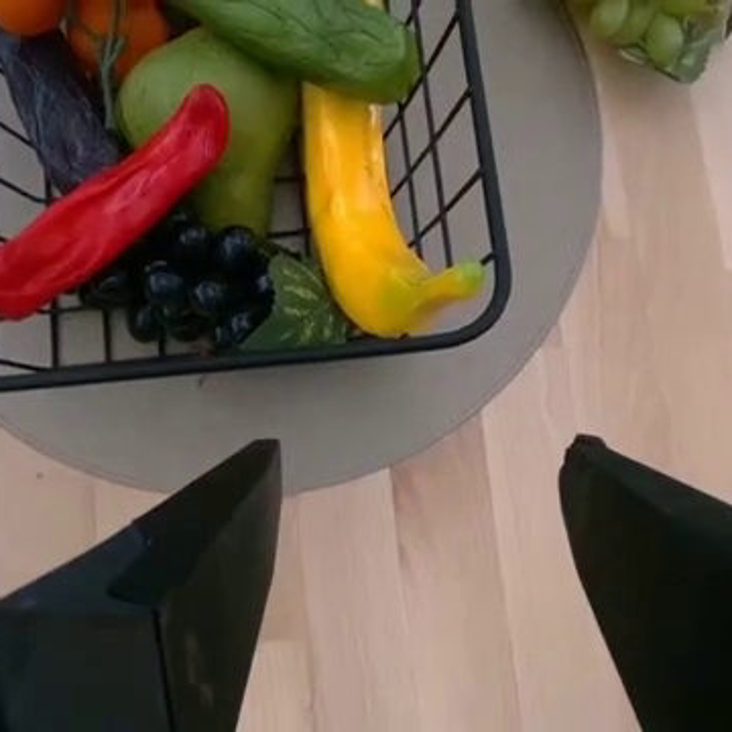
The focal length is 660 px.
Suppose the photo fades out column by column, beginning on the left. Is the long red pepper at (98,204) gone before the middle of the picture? yes
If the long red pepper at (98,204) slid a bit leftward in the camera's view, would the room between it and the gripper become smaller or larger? larger
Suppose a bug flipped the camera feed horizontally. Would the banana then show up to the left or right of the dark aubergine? left
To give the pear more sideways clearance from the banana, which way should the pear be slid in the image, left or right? left
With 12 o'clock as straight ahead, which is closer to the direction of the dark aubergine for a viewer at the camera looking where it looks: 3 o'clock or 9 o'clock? 9 o'clock
